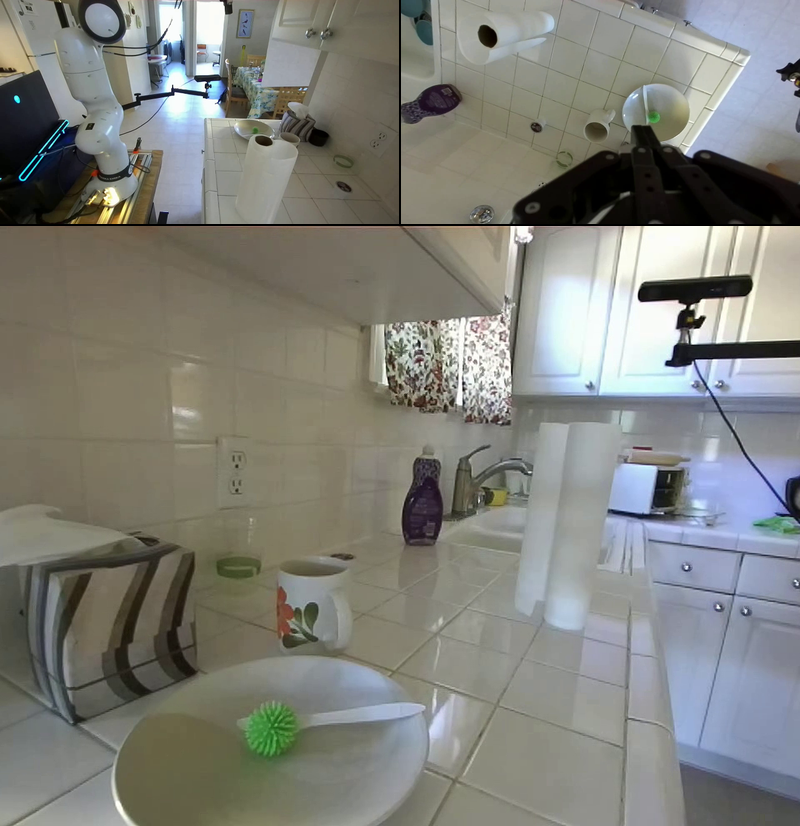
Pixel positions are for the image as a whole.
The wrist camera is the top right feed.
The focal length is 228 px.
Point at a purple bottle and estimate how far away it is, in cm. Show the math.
Location: (438, 99)
Opposite edges: (425, 89), (434, 116)
Span in pixels = √((434 - 425)² + (116 - 89)²) = 28 px
Physical span ≈ 9.8 cm
Depth = focal length · physical span / span in pixels = 228 · 9.8 / 28 = 79.8 cm
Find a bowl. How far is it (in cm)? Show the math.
Location: (670, 114)
Opposite edges: (625, 101), (687, 120)
Span in pixels = √((687 - 625)² + (120 - 101)²) = 65 px
Physical span ≈ 21.4 cm
Depth = focal length · physical span / span in pixels = 228 · 21.4 / 65 = 75.1 cm
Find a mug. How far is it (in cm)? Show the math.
Location: (597, 129)
Opposite edges: (592, 142), (603, 109)
Span in pixels = √((603 - 592)² + (142 - 109)²) = 35 px
Physical span ≈ 11.7 cm
Depth = focal length · physical span / span in pixels = 228 · 11.7 / 35 = 76.2 cm
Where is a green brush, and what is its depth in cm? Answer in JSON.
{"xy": [654, 117], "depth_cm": 75.7}
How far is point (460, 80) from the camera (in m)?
0.86
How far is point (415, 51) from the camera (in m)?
1.03
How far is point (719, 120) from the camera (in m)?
1.81
